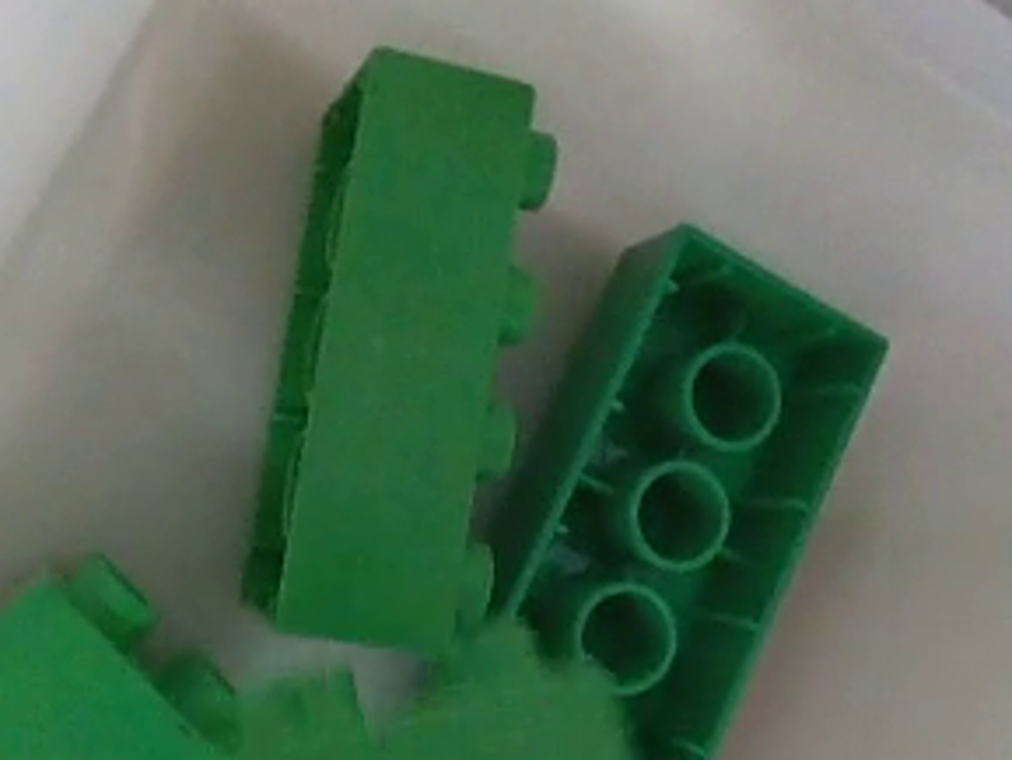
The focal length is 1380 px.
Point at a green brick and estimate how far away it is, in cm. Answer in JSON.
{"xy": [407, 309], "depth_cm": 14.7}
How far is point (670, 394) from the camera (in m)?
0.167
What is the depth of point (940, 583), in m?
0.151
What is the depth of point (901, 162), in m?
0.131
